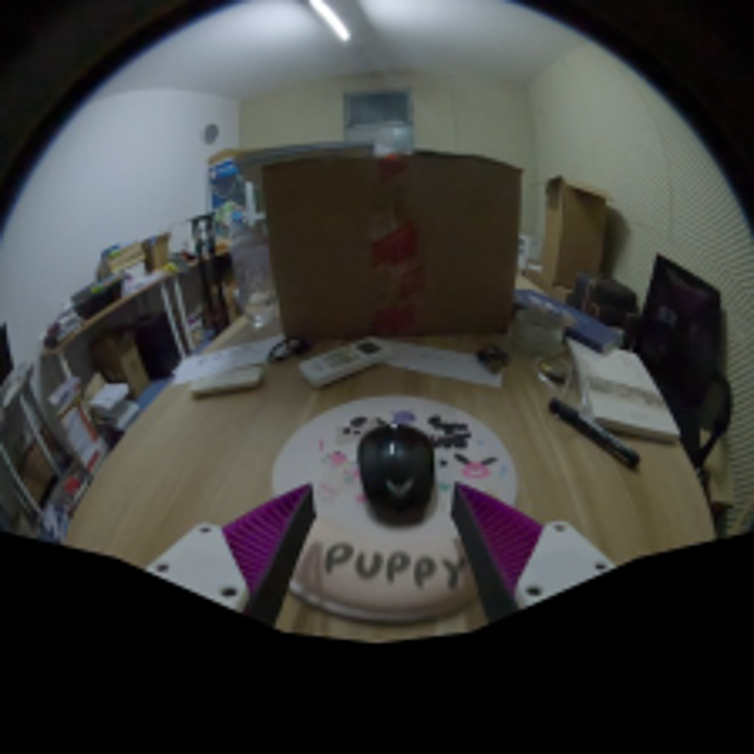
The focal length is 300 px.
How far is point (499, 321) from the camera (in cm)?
50.3
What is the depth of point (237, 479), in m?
0.259
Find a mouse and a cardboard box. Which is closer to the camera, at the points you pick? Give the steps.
Mouse: pixel (395, 462), depth ~ 22.7 cm
Cardboard box: pixel (422, 240), depth ~ 42.1 cm
Depths: 22.7 < 42.1
Closer to the camera: mouse
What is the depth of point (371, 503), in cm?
23.0
